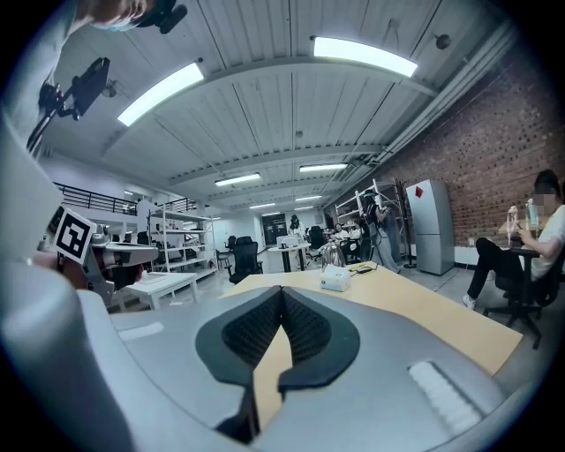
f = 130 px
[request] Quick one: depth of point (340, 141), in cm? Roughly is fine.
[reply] roughly 256cm
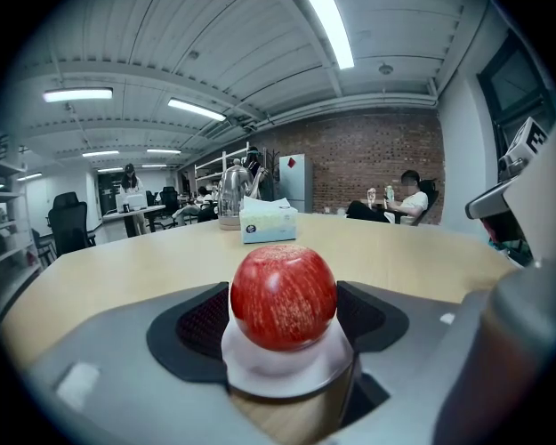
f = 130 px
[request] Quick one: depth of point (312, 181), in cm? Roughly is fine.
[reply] roughly 269cm
